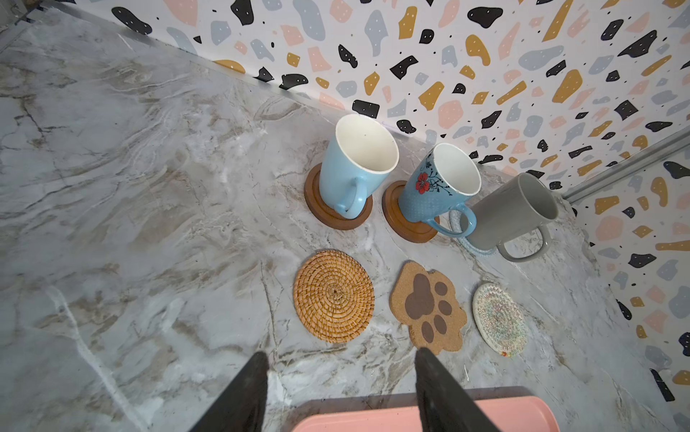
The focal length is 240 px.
With the gripper as reference, the light blue cup at (362, 155) sits to the right.
With the gripper as reference, the grey-blue coaster at (475, 252) sits to the right.
The approach depth from the fingertips to the grey-blue coaster at (475, 252) is about 12 inches.
For the fingertips to be even with the light blue cup at (362, 155), the arm must advance 10 inches.
